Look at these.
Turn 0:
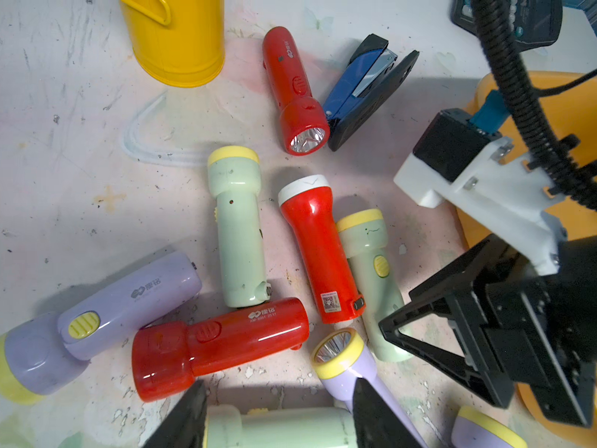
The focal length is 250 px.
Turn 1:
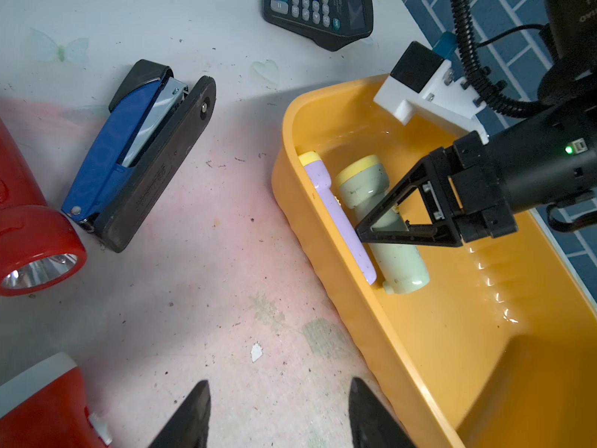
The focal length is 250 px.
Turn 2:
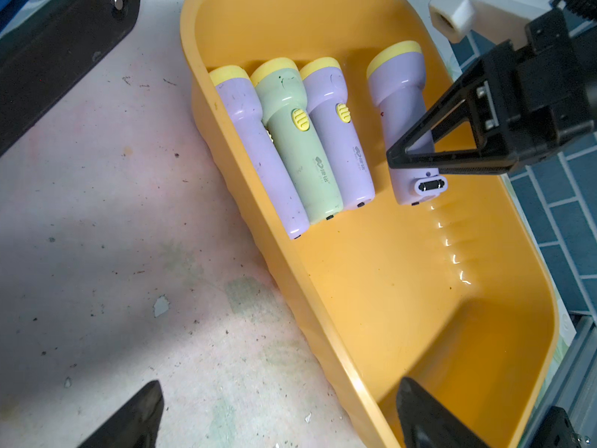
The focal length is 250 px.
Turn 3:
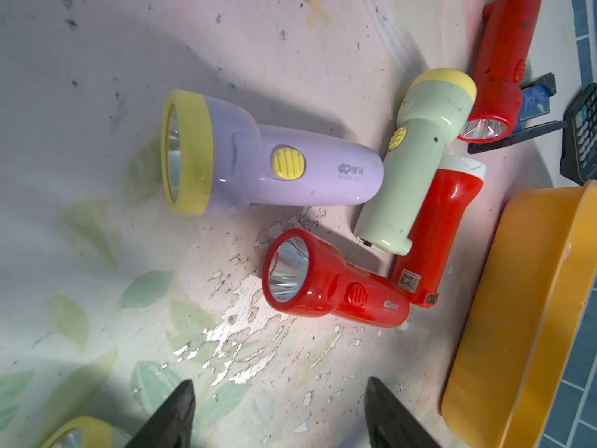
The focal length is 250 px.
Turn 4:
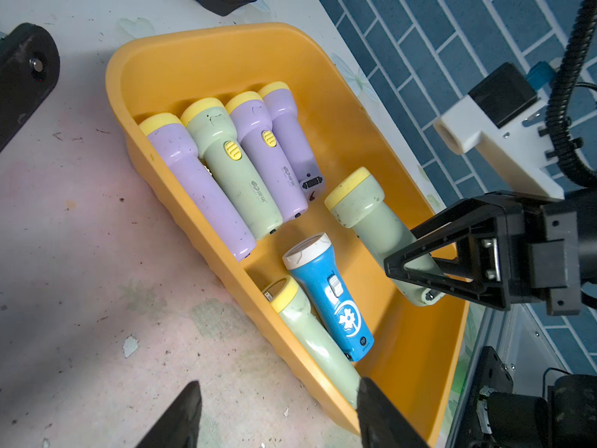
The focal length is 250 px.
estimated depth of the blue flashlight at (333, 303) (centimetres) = 22.8
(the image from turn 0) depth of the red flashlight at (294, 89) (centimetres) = 25.0
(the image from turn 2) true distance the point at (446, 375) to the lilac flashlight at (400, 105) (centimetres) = 24.3
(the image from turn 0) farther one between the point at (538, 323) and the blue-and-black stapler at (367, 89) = blue-and-black stapler at (367, 89)
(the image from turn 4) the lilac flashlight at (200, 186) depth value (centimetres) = 19.5
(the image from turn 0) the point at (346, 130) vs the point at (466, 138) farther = point at (346, 130)
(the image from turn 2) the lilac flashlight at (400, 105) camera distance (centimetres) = 23.4
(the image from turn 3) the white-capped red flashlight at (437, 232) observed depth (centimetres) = 21.6
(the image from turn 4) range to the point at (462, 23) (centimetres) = 46.5
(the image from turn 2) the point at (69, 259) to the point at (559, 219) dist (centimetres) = 68.2
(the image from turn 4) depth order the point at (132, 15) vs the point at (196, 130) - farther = point at (132, 15)
